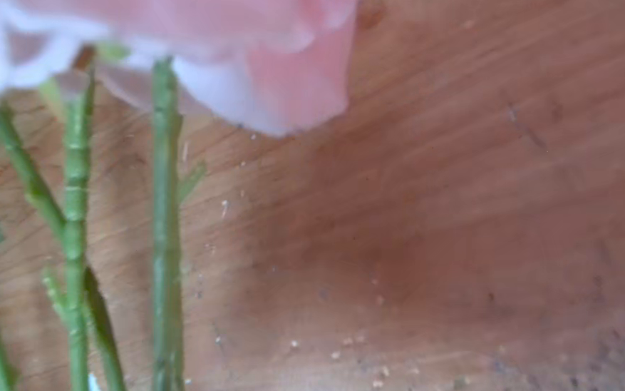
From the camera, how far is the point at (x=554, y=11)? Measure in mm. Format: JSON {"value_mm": 119}
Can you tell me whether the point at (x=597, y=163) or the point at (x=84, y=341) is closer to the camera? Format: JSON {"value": "point at (x=597, y=163)"}
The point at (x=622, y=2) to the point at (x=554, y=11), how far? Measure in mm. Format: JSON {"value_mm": 13}
